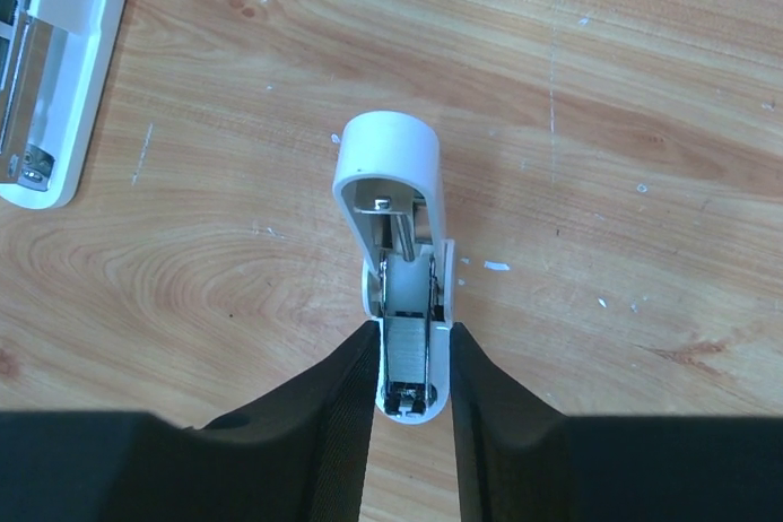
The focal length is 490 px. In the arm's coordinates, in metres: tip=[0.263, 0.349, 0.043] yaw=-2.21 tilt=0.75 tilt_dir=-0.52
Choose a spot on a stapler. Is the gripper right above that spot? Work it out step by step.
Stapler: pixel (40, 42)
Where the gripper would land: (415, 328)
Gap right in the picture ≈ -0.114 m
Gap up in the picture ≈ 0.088 m
Picture right, in the arm's axes = (cos(yaw), sin(yaw)) = (cos(-2.21), sin(-2.21)) = (-0.597, -0.803)
Picture up, in the arm's axes = (-sin(yaw), cos(yaw)) = (0.803, -0.597)
Move = gap right × picture right + gap up × picture up = -0.114 × (-0.597, -0.803) + 0.088 × (0.803, -0.597) = (0.139, 0.039) m
Target = tip + move = (0.263, 0.349) + (0.139, 0.039) = (0.402, 0.388) m
Distance to move = √(0.139² + 0.039²) = 0.144 m
Lined up (within 0.02 m)? 0.144 ≥ 0.02, so no
